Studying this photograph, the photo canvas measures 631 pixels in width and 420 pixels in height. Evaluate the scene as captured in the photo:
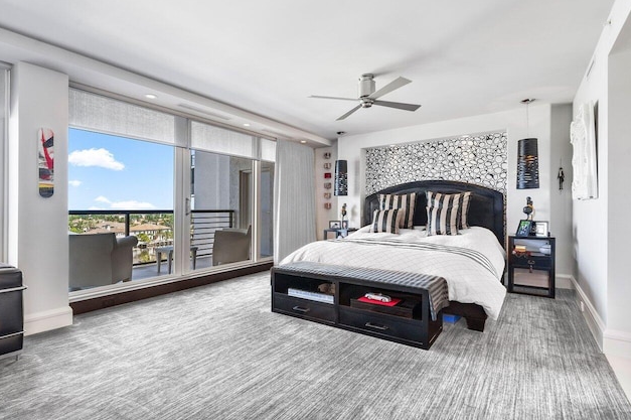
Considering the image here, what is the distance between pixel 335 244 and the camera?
12.0ft

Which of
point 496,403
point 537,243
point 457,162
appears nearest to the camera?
point 496,403

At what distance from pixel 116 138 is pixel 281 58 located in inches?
90.2

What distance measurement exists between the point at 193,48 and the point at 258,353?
252 cm

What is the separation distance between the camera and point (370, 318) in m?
2.65

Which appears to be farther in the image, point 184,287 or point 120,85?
point 184,287

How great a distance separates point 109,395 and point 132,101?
10.0ft

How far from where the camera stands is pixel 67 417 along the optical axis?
1.65 metres

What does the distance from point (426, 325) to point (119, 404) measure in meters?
1.96

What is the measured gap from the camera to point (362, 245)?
351cm

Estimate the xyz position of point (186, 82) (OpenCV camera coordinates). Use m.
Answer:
(-1.38, -1.37, 3.51)

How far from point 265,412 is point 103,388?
3.30 feet

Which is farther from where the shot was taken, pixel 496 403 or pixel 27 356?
pixel 27 356

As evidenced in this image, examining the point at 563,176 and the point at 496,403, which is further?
the point at 563,176

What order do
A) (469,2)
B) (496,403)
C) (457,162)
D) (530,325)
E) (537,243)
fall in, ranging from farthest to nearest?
1. (457,162)
2. (537,243)
3. (530,325)
4. (469,2)
5. (496,403)

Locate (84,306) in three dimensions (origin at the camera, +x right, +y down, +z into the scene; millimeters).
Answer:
(-2331, 973, 3319)

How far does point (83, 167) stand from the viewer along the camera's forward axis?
11.9 ft

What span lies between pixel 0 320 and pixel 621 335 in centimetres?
418

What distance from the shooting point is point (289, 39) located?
262 cm

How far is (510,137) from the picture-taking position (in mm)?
4335

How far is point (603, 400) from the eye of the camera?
1.74m

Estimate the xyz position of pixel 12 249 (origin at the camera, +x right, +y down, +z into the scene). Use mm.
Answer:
(-2571, 333, 2799)

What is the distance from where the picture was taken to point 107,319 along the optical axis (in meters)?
3.11
